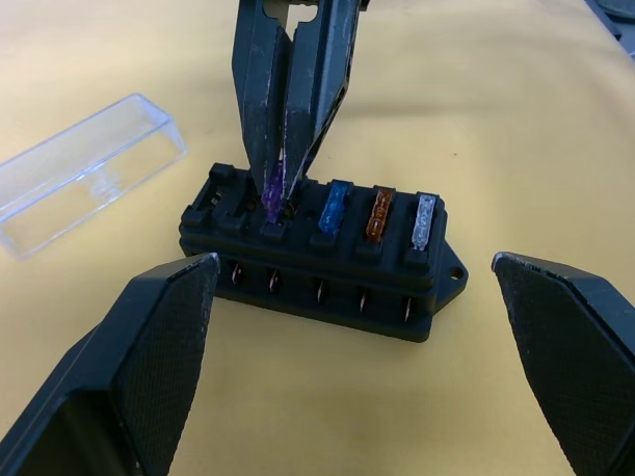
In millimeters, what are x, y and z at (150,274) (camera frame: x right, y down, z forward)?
(-32, 7, 79)

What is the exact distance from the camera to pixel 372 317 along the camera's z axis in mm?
147

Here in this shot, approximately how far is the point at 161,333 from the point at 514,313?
3.05 inches

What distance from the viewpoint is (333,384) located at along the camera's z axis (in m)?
0.143

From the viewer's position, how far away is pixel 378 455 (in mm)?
123

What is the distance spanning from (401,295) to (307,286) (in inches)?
1.36

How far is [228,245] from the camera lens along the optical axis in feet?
0.488

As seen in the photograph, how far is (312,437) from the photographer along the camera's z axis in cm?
12.9

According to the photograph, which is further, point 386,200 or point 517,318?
point 386,200

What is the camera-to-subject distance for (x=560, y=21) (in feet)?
0.919

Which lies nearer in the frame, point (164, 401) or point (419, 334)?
point (164, 401)

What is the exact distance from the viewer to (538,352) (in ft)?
0.277

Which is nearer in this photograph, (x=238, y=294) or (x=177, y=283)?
(x=177, y=283)

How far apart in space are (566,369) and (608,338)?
0.014 m

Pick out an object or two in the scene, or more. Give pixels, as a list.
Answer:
- clear cover (83, 172)

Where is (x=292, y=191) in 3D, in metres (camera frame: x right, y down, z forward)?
(-0.009, -0.016, 0.143)

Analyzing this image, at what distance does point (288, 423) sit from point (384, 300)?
52 mm

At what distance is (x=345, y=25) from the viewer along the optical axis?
0.367 feet
